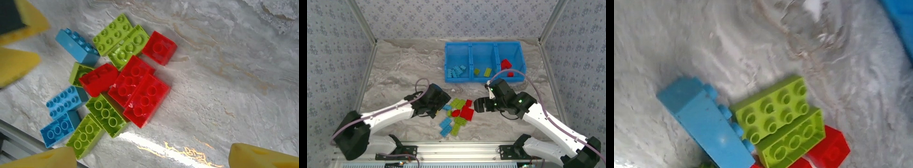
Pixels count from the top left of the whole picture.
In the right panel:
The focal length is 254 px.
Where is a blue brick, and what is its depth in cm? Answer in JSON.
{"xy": [708, 130], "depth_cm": 13.3}
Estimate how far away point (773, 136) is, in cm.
19.6
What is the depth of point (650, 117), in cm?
14.7
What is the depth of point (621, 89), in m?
0.134
